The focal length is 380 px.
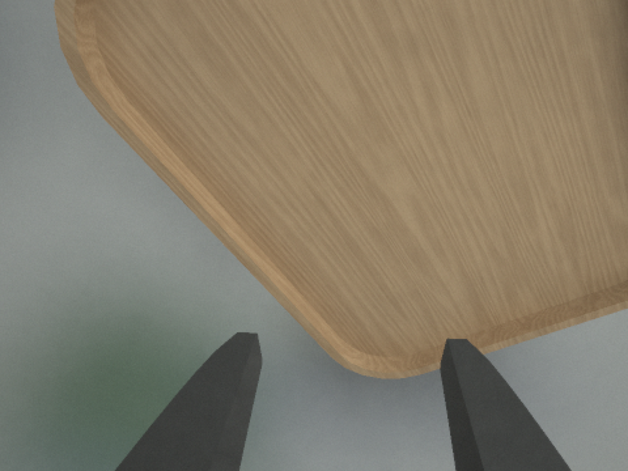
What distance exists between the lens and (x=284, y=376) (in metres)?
0.310

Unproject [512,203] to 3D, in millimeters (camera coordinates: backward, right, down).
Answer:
(-197, 108, -17)

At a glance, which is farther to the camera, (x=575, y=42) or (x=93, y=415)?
(x=93, y=415)

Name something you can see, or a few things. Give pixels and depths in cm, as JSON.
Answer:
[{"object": "tray", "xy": [421, 155], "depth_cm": 18.8}]

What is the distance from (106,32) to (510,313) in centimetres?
26.8

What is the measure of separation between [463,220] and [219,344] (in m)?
0.199

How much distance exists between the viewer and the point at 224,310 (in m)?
0.274

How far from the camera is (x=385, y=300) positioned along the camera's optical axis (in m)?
0.247

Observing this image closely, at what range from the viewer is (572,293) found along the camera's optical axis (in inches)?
8.90

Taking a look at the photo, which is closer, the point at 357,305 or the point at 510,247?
the point at 510,247

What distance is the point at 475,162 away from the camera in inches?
7.36

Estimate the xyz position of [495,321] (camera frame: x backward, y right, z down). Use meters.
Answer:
(-0.247, 0.123, 0.058)

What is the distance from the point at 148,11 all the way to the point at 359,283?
0.571ft

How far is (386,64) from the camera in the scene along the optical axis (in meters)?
0.167

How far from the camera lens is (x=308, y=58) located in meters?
0.171

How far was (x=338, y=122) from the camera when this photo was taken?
7.28 inches

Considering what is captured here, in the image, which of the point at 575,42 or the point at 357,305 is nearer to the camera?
the point at 575,42

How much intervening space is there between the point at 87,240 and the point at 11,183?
0.047 m
